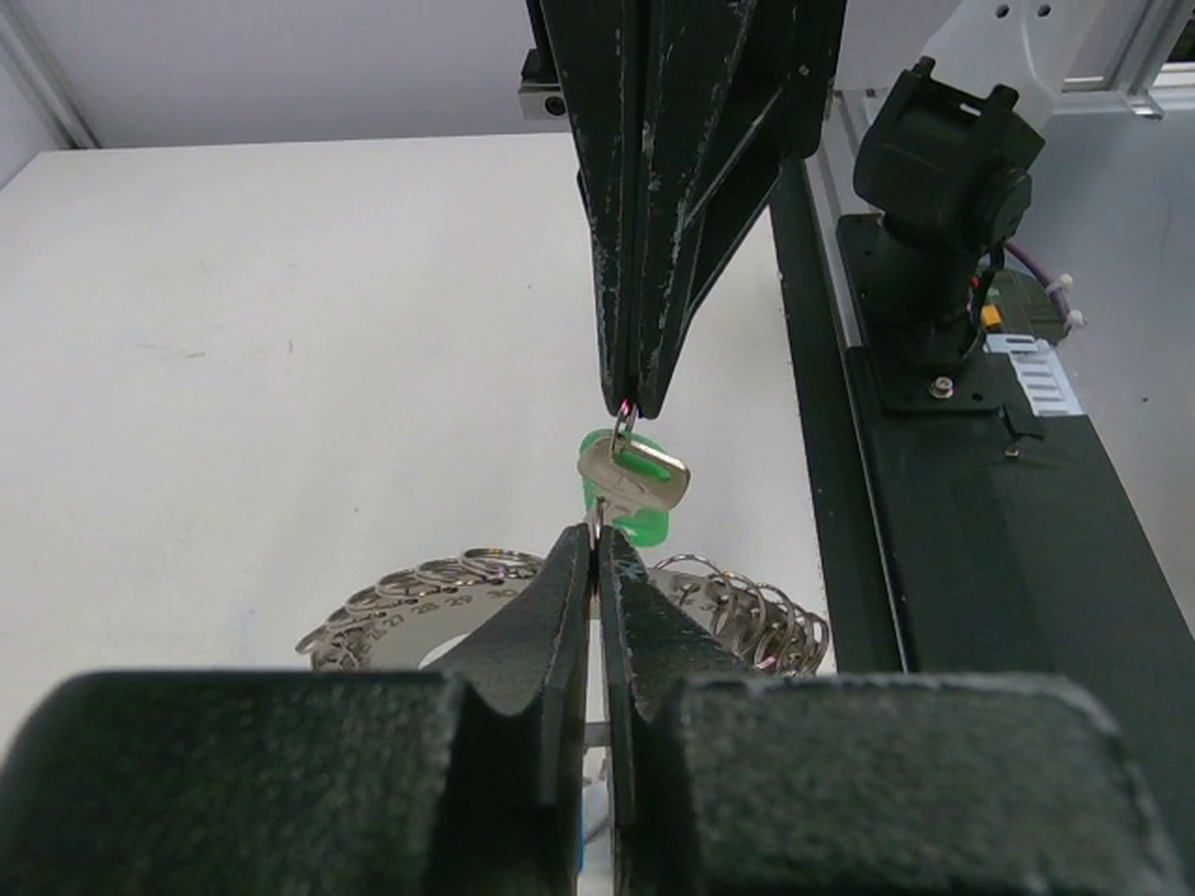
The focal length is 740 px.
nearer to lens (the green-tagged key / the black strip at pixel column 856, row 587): The green-tagged key
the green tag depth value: 17 centimetres
